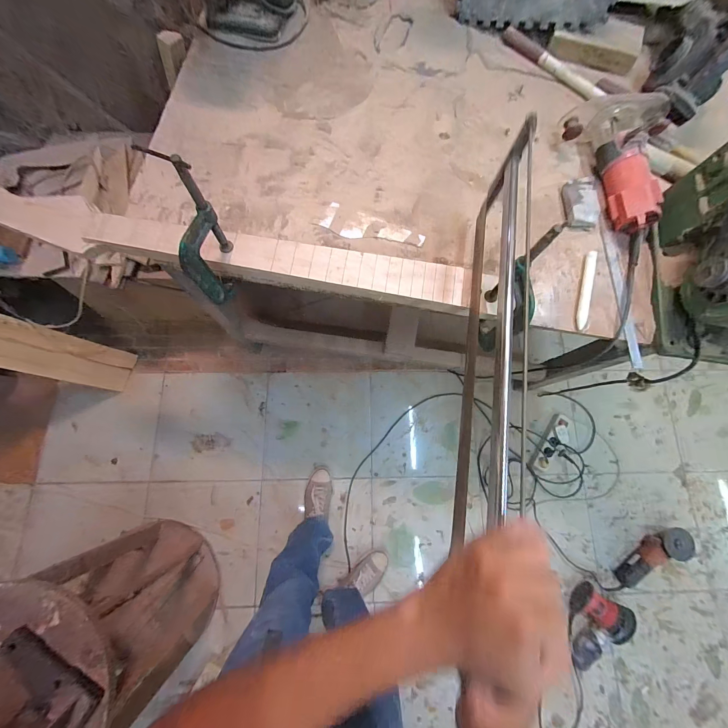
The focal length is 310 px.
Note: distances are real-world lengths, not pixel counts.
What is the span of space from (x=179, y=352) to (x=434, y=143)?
1.135 m

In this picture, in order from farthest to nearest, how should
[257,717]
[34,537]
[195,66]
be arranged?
1. [34,537]
2. [195,66]
3. [257,717]

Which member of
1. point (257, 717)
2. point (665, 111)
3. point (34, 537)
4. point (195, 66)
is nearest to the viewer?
point (257, 717)

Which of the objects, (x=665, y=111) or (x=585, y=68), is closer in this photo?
(x=665, y=111)

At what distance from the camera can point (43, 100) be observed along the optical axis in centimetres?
98.1

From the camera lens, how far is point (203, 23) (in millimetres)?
684

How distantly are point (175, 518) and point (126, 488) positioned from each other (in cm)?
20.7

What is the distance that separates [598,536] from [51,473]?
1.935m

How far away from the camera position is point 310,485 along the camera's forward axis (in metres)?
1.088

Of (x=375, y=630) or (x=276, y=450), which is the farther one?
(x=276, y=450)

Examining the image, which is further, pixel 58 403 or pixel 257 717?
pixel 58 403

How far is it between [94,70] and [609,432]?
84.45 inches

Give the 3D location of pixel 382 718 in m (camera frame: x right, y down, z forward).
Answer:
(0.031, 0.586, 0.516)

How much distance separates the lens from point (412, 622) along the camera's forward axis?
264 mm

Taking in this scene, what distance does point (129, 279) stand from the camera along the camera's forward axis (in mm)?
916

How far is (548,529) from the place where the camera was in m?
1.097

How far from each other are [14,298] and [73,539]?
791mm

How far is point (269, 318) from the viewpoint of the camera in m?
1.207

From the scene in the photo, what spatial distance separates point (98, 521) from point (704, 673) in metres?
2.063

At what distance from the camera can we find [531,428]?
47.30 inches

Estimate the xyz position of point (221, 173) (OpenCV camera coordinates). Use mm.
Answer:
(-271, -362, 593)

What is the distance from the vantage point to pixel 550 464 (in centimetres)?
114.9

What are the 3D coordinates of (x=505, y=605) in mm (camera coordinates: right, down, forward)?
(102, 173, 224)
